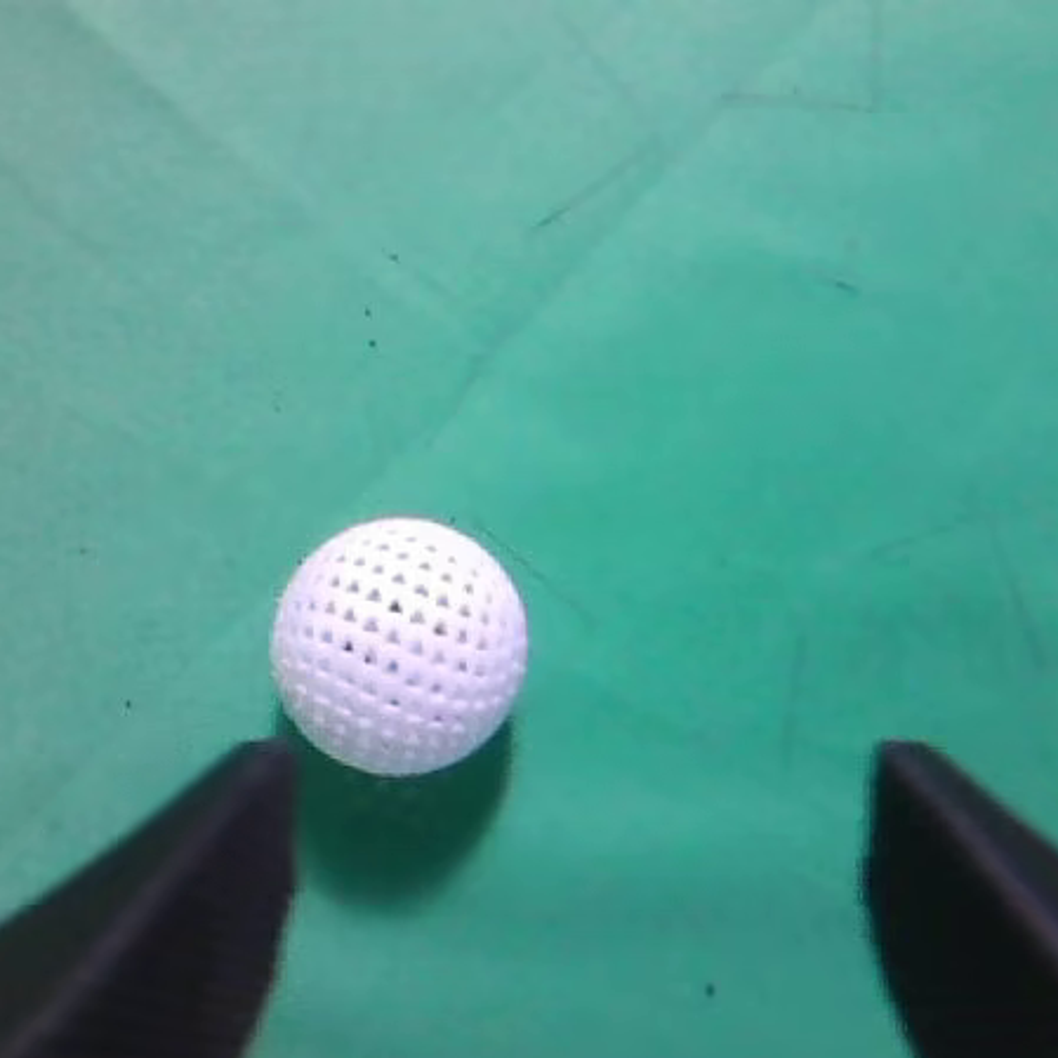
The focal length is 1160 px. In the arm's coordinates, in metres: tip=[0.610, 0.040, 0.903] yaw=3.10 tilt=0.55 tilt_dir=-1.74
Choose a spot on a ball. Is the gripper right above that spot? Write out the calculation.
Ball: pixel (399, 635)
Going straight down, the gripper lands at: (545, 788)
Error right in the image ≈ -0.024 m
Error up in the image ≈ 0.024 m
Image right, in the arm's axes = (cos(yaw), sin(yaw)) = (cos(3.10), sin(3.10)) = (-0.999, 0.042)
Image up, in the arm's axes = (-sin(yaw), cos(yaw)) = (-0.042, -0.999)
Move = error right * image right + error up * image up = -0.024 * (-0.999, 0.042) + 0.024 * (-0.042, -0.999) = (0.023, -0.025) m
Goal = tip + move = (0.610, 0.040) + (0.023, -0.025) = (0.633, 0.015) m
Length of the move = sqrt(0.023^2 + (-0.025)^2) = 0.034 m
Lined up (within 0.02 m)? 0.034 >= 0.02, so no
